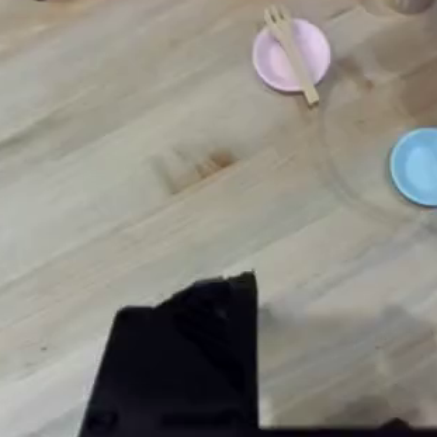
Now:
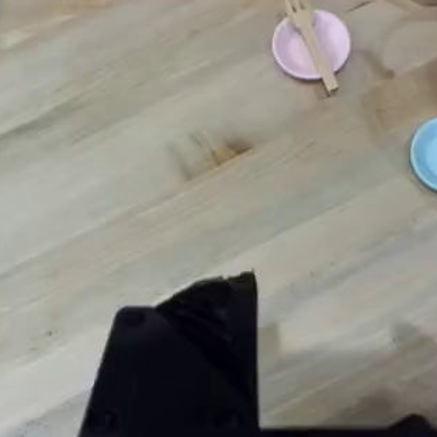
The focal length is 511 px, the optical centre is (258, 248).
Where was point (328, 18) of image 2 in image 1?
[307, 28]
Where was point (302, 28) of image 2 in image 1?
[282, 39]
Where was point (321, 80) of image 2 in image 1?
[302, 93]
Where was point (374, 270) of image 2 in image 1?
[356, 280]
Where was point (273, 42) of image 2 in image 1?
[253, 53]
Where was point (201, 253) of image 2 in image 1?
[189, 267]
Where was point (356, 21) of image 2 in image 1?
[335, 31]
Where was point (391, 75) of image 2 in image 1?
[370, 86]
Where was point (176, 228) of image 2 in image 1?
[164, 242]
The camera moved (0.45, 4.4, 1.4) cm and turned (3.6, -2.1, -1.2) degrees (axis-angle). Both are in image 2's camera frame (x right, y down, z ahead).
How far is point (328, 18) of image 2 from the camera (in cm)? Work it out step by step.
In image 1: (307, 28)
Lens distortion: small
With the camera's turn undone = (307, 28) rotated by (-3.6, 2.1, 1.2) degrees = (329, 65)
Parallax in y = 65 - 18 = 47 px
Pixels from centre = 65 - 248 = -183 px
Depth = (focal length * move down - pixels from centre * move ahead) / parallax = (511 * 4.4 - (-183) * 1.4) / 47 = (2248.4 - (-256.2)) / 47 = 2504.6 / 47 = 53.3 cm
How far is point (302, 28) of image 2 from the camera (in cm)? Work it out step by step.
In image 1: (282, 39)
Lens distortion: small
With the camera's turn undone = (282, 39) rotated by (-3.6, 2.1, 1.2) degrees = (304, 76)
Parallax in y = 76 - 28 = 48 px
Pixels from centre = 76 - 248 = -172 px
Depth = (focal length * move down - pixels from centre * move ahead) / parallax = (511 * 4.4 - (-172) * 1.4) / 48 = (2248.4 - (-240.8)) / 48 = 2489.2 / 48 = 51.9 cm
